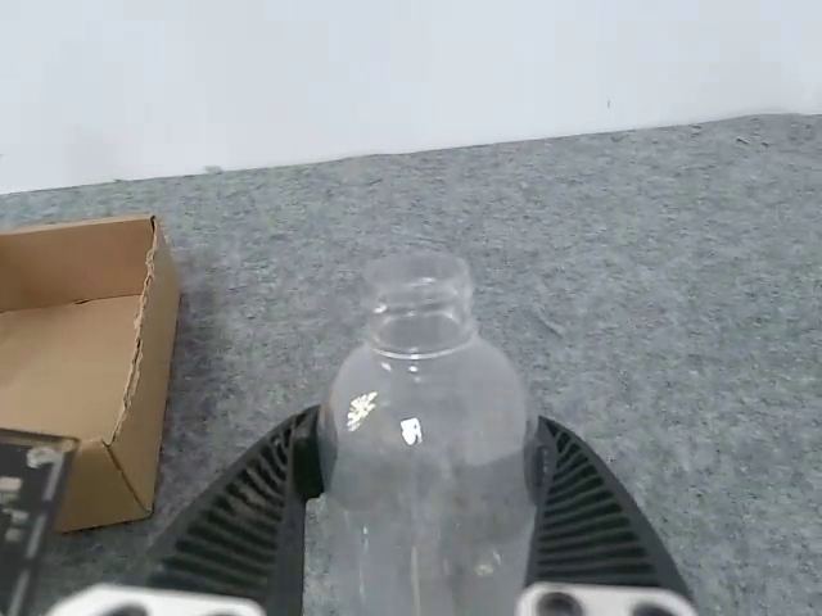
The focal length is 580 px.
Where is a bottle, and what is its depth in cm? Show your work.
Position in the image: (427, 429)
Opposite edges: (319, 434), (534, 434)
Size in pixels = 534 − 319 = 215 px
Real size ≈ 4.4 cm
Depth = focal length × real size ÷ size in pixels = 580 × 4.4 ÷ 215 = 11.9 cm
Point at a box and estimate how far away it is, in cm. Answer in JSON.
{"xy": [90, 295], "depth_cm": 33.1}
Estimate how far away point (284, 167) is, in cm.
42.9
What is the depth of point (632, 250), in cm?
36.0
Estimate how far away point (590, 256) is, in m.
0.355
